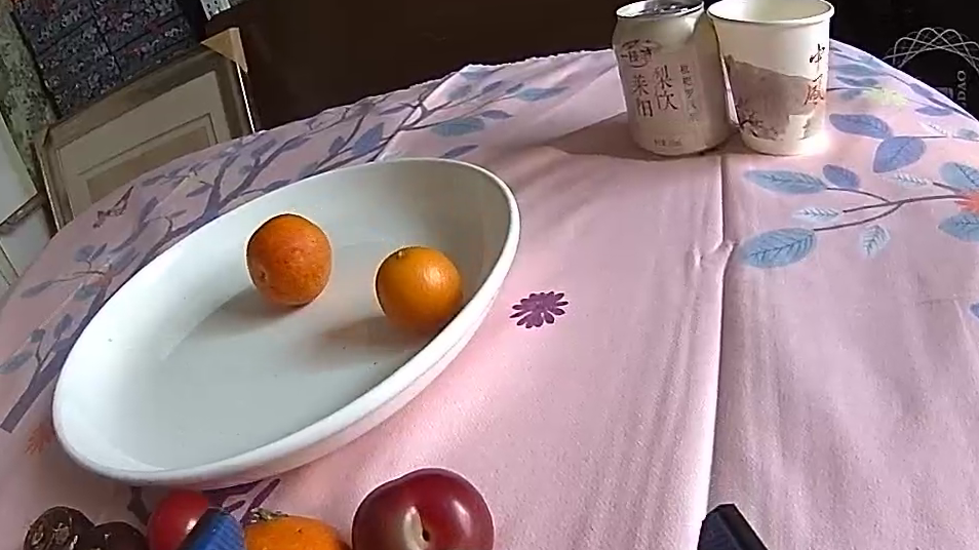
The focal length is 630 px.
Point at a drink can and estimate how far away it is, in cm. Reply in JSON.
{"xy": [666, 48], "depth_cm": 31.4}
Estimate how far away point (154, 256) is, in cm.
46.2
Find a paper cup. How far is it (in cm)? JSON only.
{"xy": [775, 39], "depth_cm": 27.3}
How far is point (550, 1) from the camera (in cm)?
101.5
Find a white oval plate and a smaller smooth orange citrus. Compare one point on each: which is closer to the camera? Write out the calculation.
White oval plate: at (199, 382), depth ≈ 30.3 cm
Smaller smooth orange citrus: at (416, 285), depth ≈ 26.3 cm
Compare the depths: 26.3 < 30.3
Closer to the camera: smaller smooth orange citrus
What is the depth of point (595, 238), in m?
0.309
